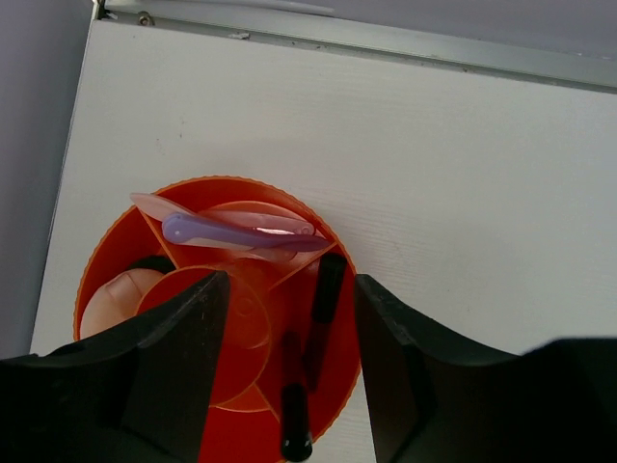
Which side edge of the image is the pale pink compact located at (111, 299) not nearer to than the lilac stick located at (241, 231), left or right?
Right
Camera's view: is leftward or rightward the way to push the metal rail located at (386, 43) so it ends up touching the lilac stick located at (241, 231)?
Leftward
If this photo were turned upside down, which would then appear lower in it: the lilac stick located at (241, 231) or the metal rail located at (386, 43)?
The metal rail
